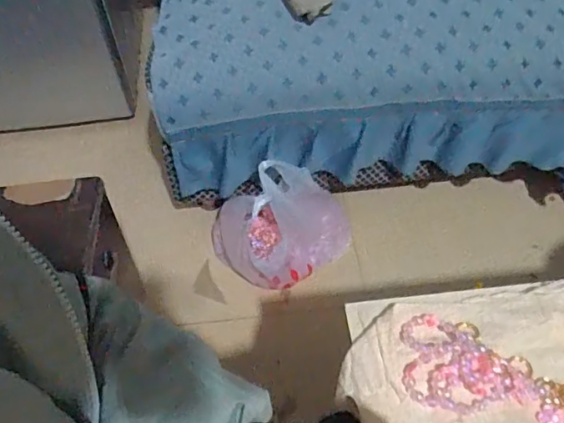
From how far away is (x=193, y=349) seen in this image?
0.342 meters

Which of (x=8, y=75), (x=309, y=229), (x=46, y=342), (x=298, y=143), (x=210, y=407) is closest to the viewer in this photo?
(x=46, y=342)

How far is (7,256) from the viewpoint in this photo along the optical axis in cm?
23.6

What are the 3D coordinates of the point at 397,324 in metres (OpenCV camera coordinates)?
(0.112, 0.110, 0.484)

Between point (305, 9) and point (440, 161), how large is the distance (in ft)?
1.423

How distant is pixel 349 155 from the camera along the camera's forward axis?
1026 millimetres

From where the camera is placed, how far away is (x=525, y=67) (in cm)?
90.7

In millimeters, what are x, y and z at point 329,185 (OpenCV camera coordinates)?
(105, -57, 1117)

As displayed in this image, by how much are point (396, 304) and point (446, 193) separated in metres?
0.832

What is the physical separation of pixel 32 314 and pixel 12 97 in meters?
1.883

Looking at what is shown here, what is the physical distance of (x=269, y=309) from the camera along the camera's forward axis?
1.092m

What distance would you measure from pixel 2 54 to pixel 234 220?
115.8cm

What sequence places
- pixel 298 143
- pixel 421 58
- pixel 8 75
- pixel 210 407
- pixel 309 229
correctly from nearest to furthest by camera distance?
1. pixel 210 407
2. pixel 421 58
3. pixel 298 143
4. pixel 309 229
5. pixel 8 75

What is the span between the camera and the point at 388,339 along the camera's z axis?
469 mm

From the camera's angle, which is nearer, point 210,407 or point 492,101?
point 210,407

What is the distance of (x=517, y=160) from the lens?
3.518 feet

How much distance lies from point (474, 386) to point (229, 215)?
29.54 inches

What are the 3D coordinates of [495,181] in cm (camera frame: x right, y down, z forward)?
(53.4, -7.5, 125.7)

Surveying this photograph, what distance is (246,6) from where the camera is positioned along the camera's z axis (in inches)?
35.48

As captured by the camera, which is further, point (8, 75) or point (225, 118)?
point (8, 75)

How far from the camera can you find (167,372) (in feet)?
1.056

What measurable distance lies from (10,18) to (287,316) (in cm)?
132.2

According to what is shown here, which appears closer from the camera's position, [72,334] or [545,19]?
[72,334]
